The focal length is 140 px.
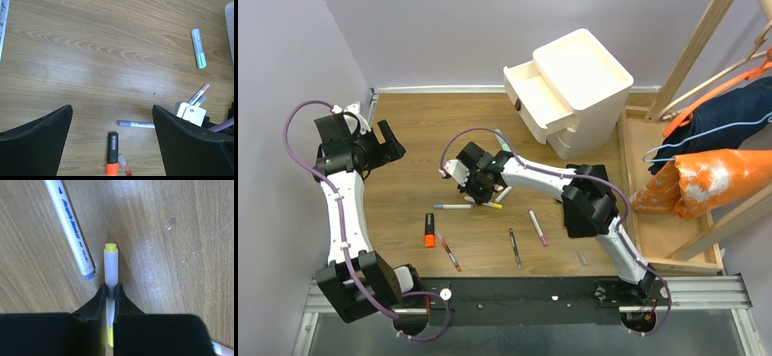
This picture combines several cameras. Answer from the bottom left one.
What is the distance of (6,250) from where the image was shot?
0.140 metres

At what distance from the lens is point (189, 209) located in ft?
0.404

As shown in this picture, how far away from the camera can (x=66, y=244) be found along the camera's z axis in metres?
0.137

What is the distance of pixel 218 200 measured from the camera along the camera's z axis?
12.0cm

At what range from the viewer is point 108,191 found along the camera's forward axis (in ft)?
0.392

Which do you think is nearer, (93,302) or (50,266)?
(93,302)

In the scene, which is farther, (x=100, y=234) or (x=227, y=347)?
(x=227, y=347)

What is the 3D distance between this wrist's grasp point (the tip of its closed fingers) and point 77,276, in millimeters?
38

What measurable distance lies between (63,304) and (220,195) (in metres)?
0.185

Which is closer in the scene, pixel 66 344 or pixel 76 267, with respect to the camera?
pixel 66 344

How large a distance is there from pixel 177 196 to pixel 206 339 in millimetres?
121

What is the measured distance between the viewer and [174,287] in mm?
152

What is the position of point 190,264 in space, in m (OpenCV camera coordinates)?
(0.072, -0.004, 0.142)

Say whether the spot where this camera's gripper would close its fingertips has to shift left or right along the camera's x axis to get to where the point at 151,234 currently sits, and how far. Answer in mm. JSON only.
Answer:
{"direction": "right", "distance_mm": 37}

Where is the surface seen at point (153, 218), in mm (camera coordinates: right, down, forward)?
(31, -44, 127)

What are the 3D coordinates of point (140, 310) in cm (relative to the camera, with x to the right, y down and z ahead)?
(1.3, 2.4, 8.4)

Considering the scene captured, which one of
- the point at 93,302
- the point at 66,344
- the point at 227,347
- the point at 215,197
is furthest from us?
the point at 227,347

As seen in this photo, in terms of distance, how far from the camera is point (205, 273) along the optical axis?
0.145 metres

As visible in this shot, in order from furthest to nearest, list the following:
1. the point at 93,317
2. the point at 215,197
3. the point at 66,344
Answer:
the point at 215,197
the point at 93,317
the point at 66,344

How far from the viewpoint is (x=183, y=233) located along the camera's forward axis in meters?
0.131

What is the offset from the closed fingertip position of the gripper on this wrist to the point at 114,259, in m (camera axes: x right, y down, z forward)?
(0.002, -0.028, -0.017)

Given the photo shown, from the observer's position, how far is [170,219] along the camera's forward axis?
0.127m

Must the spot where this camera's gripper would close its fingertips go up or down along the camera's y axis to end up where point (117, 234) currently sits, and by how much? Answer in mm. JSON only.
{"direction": "up", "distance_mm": 51}

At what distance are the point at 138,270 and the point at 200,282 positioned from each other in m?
0.067

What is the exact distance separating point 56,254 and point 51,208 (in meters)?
0.042

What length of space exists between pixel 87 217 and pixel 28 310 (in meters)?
0.128

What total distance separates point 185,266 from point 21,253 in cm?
16.4
